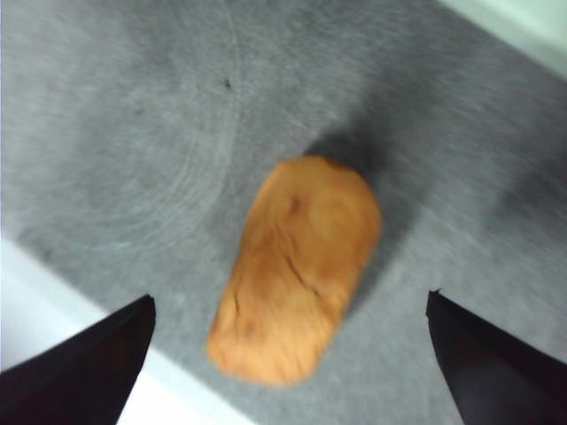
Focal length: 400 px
The approach depth from the fingertips to the orange-brown potato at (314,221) is about 1.9 centimetres.
The TCP must translate sideways to align with the orange-brown potato, by 0.7 centimetres to the right.
The up/down offset of the orange-brown potato from the tool axis, in the tool frame, is 2.1 centimetres up.
